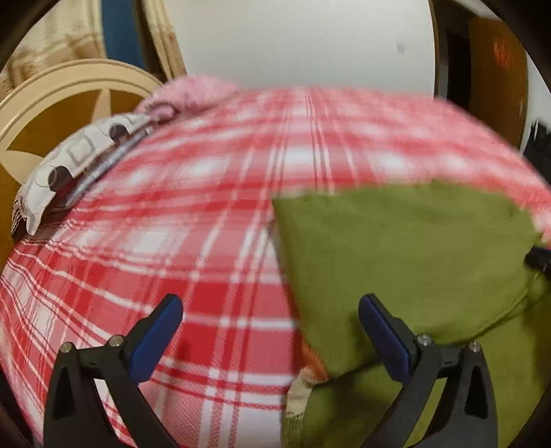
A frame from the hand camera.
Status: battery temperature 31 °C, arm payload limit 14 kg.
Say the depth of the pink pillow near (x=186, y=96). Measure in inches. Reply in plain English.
28.0 inches from the camera.
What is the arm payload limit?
14 kg.
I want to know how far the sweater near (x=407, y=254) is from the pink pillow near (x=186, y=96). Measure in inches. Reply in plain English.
Close to 37.5 inches.
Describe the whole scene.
A bed with a checked cover stands in a room with pale walls, and a piece of clothing lies on it. A patterned pillow rests by the curved headboard, and there are curtains behind it. Dark gripper fingers reach in from the bottom of the view.
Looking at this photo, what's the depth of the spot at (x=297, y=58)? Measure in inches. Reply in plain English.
Around 47.2 inches.
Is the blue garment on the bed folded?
The garment is green, not blue.
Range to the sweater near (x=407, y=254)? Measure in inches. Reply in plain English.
The sweater near (x=407, y=254) sits about 6.2 inches away.
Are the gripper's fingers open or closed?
Open.
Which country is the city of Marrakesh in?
Marrakesh is in Morocco.
